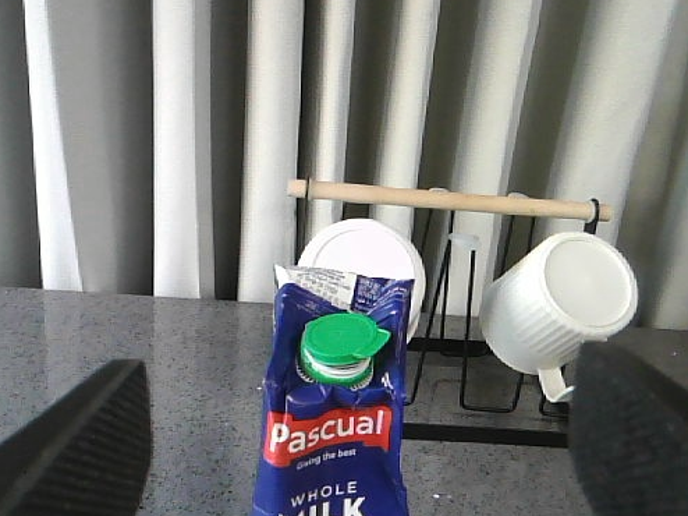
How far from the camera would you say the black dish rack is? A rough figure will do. 0.57 m.
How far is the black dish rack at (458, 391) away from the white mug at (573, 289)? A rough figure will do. 0.16 m.
